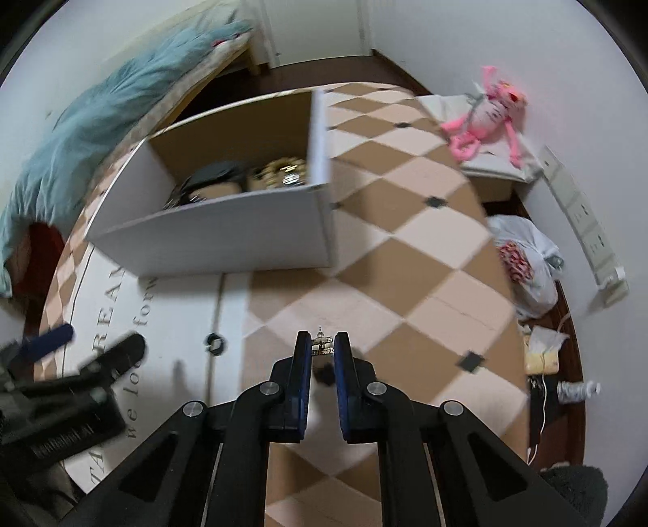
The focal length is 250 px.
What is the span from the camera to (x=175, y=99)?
57.2cm

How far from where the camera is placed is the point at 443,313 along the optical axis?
0.136m

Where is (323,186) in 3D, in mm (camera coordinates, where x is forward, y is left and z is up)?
(99, -1, 37)

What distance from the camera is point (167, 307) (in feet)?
0.537

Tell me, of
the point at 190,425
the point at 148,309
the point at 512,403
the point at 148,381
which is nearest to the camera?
the point at 190,425

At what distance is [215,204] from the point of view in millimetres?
104

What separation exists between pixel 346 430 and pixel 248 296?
11.6cm

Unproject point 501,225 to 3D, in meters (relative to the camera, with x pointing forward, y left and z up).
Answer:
(0.528, -0.478, 0.135)

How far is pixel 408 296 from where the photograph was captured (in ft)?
0.474

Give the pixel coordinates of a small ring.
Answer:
(322,347)

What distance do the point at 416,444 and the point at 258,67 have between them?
255.4 centimetres

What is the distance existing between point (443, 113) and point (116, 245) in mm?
922

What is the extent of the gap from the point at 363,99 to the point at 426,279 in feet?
0.869

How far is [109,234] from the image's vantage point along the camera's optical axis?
117 millimetres

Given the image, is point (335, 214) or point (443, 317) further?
point (335, 214)

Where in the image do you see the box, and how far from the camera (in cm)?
[227, 227], 12.1 cm

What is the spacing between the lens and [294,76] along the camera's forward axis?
1453mm

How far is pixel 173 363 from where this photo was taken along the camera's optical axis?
143 mm

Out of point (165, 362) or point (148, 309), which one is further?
point (148, 309)
